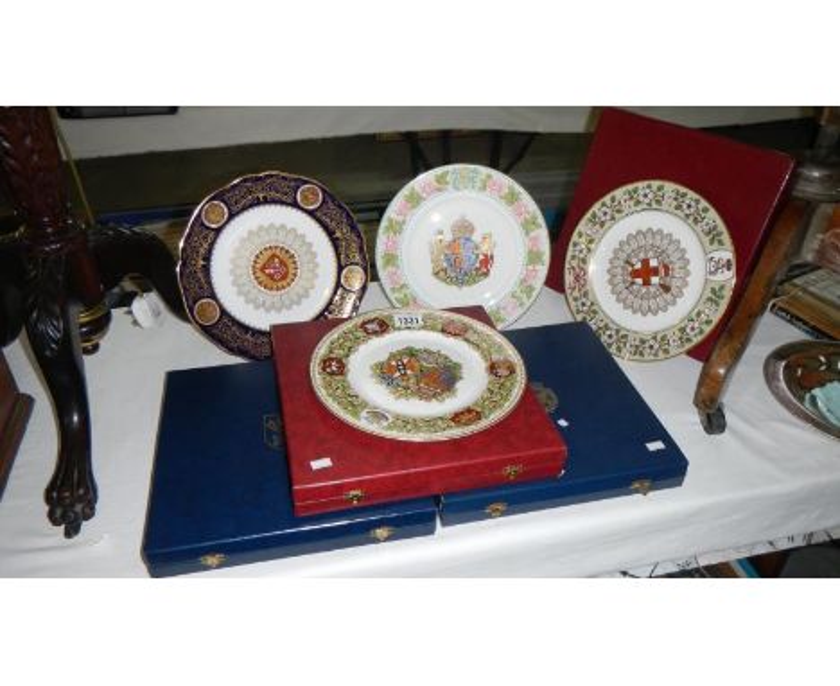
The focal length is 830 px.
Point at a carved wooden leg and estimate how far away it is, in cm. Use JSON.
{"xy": [63, 390], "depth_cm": 103.4}
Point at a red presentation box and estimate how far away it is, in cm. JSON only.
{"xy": [386, 455], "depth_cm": 97.4}
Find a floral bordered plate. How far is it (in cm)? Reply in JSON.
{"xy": [417, 374], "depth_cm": 108.8}
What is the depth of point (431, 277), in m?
1.282
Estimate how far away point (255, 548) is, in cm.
96.7
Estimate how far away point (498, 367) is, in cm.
109.1
